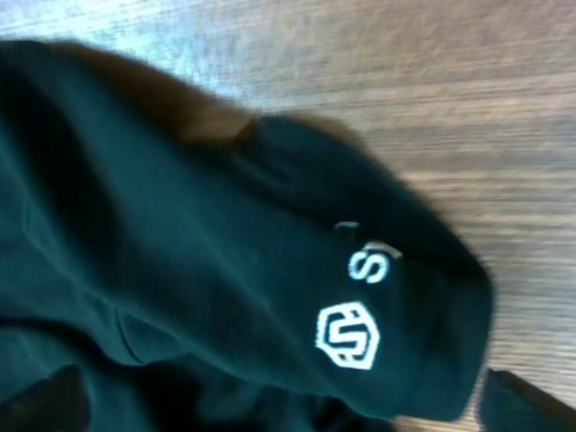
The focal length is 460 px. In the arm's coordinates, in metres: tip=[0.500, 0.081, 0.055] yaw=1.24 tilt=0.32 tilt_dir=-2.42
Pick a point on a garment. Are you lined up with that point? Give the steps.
Garment: pixel (258, 295)
Spot straight below the gripper: (318, 334)
Offset right in the picture ≈ -0.017 m
Offset up in the picture ≈ 0.008 m
Picture right, in the arm's axes = (cos(yaw), sin(yaw)) = (cos(1.24), sin(1.24)) = (0.325, 0.946)
Picture up, in the arm's axes = (-sin(yaw), cos(yaw)) = (-0.946, 0.325)
Move = offset right * picture right + offset up * picture up = -0.017 * (0.325, 0.946) + 0.008 * (-0.946, 0.325) = (-0.013, -0.013) m
Goal = tip + move = (0.500, 0.081) + (-0.013, -0.013) = (0.487, 0.068) m
Length of the move = sqrt((-0.013)^2 + (-0.013)^2) = 0.018 m
Lined up (within 0.02 m)? 0.018 < 0.02, so yes
